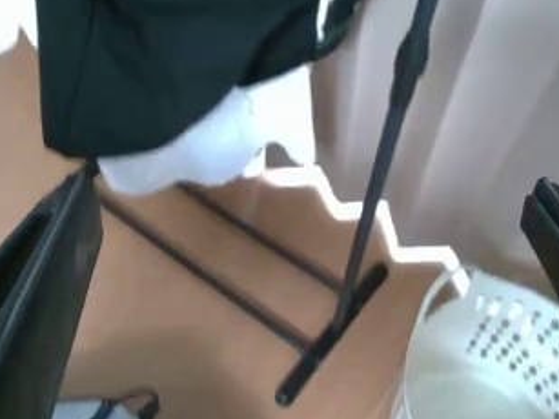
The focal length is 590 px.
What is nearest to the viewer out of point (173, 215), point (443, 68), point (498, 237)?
point (443, 68)

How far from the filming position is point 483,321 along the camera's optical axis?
111.5 centimetres

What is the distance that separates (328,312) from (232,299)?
21.7cm

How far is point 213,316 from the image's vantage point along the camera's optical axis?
1.319 meters

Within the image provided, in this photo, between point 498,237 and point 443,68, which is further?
point 498,237

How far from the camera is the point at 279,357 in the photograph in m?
1.270

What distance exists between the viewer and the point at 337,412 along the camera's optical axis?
47.58 inches

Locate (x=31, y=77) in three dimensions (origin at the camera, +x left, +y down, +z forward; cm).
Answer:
(71.8, -38.3, 171.1)

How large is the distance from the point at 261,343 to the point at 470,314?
0.449 m

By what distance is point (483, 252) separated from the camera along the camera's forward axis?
1256mm

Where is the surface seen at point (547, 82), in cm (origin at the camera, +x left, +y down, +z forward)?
(-40.5, -19.3, 91.2)

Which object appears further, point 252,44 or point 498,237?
point 498,237

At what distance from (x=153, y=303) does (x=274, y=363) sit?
11.99 inches

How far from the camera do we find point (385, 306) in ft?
4.388

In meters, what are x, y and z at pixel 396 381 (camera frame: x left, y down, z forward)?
(-0.243, 0.360, 1.245)

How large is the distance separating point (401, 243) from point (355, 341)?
10.01 inches

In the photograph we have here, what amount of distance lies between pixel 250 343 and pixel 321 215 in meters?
0.365

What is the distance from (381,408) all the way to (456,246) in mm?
393

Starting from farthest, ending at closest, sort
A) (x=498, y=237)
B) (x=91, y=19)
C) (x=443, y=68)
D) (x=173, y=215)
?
(x=173, y=215) > (x=498, y=237) > (x=443, y=68) > (x=91, y=19)

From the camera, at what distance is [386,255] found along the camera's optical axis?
1406 millimetres

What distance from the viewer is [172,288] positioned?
1.355 m

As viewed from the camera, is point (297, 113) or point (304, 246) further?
point (304, 246)

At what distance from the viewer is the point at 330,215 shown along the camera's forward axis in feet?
4.788
